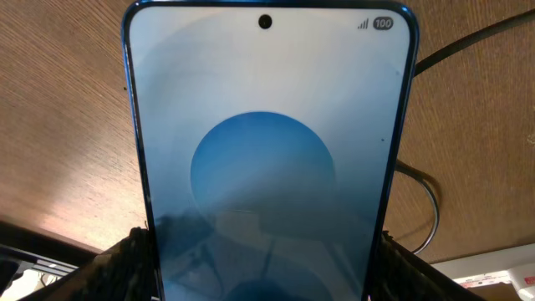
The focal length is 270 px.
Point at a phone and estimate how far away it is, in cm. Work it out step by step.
Position in the image: (268, 80)
Opposite edges: (138, 150), (396, 150)
Apparent size = 396 - 138 = 258 px
Real size ~ 7.5 cm
Depth = focal length * real size / apparent size = 270 * 7.5 / 258 = 7.8 cm
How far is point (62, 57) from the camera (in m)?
0.160
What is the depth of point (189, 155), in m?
0.079
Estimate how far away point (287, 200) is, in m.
0.082
